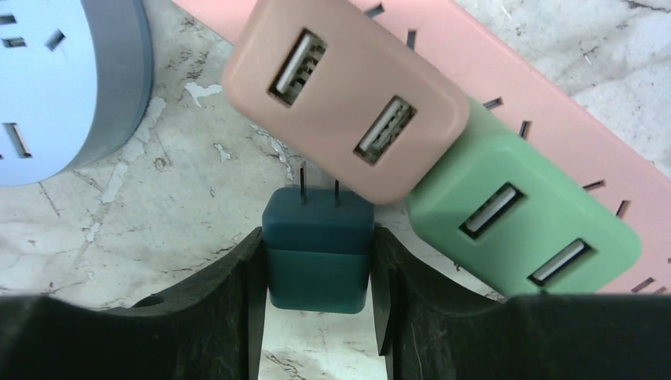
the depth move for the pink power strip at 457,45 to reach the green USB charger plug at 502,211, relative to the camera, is closer
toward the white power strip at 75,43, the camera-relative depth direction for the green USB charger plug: farther
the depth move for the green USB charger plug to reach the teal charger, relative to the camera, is farther
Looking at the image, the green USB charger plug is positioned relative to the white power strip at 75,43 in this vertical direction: down.
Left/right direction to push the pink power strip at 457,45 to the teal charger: left.
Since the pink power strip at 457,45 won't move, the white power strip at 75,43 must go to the right in the image to meet it.
